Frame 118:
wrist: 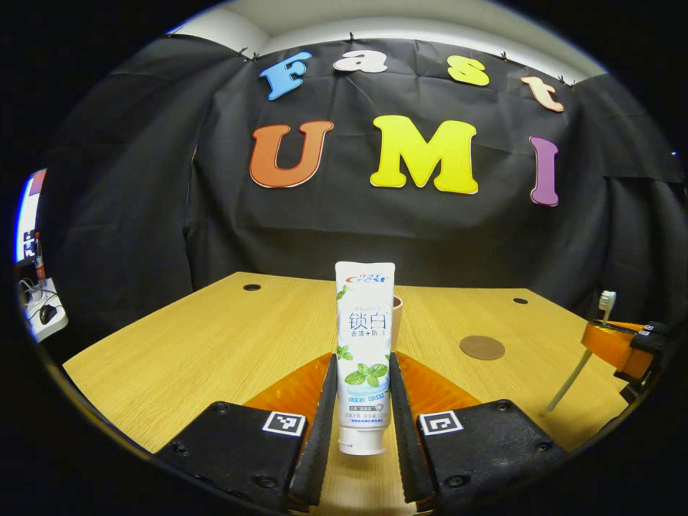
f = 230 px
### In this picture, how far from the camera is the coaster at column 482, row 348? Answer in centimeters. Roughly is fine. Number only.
32

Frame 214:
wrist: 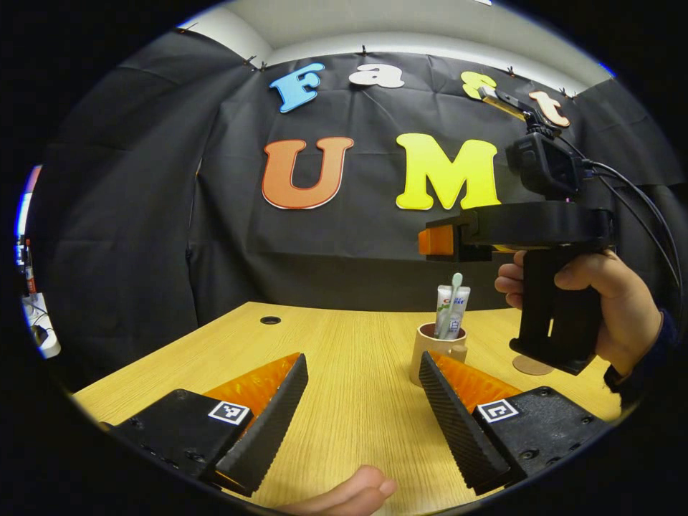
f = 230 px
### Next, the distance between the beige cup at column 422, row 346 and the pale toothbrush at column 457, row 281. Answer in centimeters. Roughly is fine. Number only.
11

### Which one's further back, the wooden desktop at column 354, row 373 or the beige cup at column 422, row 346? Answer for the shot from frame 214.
wooden desktop

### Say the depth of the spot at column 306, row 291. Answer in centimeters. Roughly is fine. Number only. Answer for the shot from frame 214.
67

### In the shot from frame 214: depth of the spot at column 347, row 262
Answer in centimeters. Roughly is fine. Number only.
66

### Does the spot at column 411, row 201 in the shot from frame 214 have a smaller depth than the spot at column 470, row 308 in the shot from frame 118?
nope

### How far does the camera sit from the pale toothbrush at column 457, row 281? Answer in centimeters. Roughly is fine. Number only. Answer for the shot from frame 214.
26

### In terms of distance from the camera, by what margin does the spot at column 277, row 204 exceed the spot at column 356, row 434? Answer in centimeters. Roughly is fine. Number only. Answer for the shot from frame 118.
62

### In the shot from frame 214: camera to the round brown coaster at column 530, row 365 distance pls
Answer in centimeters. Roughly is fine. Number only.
27

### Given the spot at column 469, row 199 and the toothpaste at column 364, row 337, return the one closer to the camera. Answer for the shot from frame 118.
toothpaste at column 364, row 337

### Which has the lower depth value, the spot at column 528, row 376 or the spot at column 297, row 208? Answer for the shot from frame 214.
spot at column 528, row 376

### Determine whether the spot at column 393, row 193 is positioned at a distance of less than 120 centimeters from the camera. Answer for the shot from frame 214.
yep

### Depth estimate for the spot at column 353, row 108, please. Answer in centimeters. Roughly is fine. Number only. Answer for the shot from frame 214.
64

